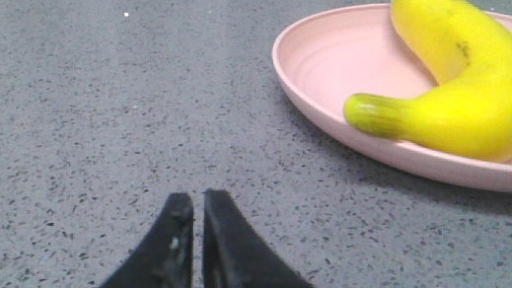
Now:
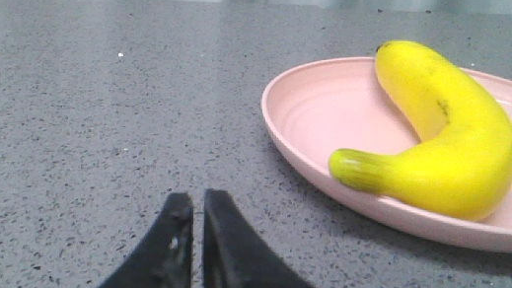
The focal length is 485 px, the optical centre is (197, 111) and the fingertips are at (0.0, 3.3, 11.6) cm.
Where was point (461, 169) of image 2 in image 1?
[483, 109]
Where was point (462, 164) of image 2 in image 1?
[484, 104]
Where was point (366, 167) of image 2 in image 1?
[383, 110]
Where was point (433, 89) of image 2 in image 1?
[452, 31]
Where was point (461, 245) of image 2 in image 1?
[483, 187]
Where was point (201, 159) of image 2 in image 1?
[212, 114]
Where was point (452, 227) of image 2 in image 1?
[474, 169]
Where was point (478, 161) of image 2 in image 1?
[502, 100]
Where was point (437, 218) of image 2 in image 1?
[459, 161]
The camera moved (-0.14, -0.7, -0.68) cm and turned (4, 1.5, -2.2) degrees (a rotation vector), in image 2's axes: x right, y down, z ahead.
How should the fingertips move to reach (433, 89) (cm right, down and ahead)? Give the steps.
In image 1: (452, 31)
Lens distortion: small
Corrected for the turn = (452, 31) rotated by (-4, -1.5, 2.2) degrees = (436, 76)
Parallax in y = 76 - 89 = -13 px
Pixels from centre = 76 - 111 = -35 px
Depth = (focal length × move down - pixels from centre × move ahead) / parallax = (485 × (-0.7) - (-35) × (-0.68)) / (-13) = (-339.5 - 23.8) / (-13) = -363.3 / (-13) = 27.9 cm
Right of the camera = (x - centre x) × depth / focal length = (433 - 197) × 27.9 / 485 = 13.6 cm
Down from the camera = (y - centre y) × depth / focal length = (89 - 111) × 27.9 / 485 = -1.3 cm
Offset = (right, down, depth) - fingertips = (13.6, -1.3, 27.9) - (0.0, 3.3, 11.6) = (13.6, -4.6, 16.3) cm
Is that point where the fingertips would close? no
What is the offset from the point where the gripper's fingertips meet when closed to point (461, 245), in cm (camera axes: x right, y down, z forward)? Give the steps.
In image 1: (483, 187)
Lens distortion: small, but there's too little parallax to triangulate reliably
Depth by eye ≈ 20.8 cm
Right of the camera = (x - centre x) × depth / focal length = (461 - 197) × 20.8 / 485 = 11.3 cm
Down from the camera = (y - centre y) × depth / focal length = (245 - 111) × 20.8 / 485 = 5.7 cm
Offset = (right, down, depth) - fingertips = (11.3, 5.7, 20.8) - (0.0, 3.3, 11.6) = (11.3, 2.4, 9.2) cm
Is that point where the fingertips would close? no
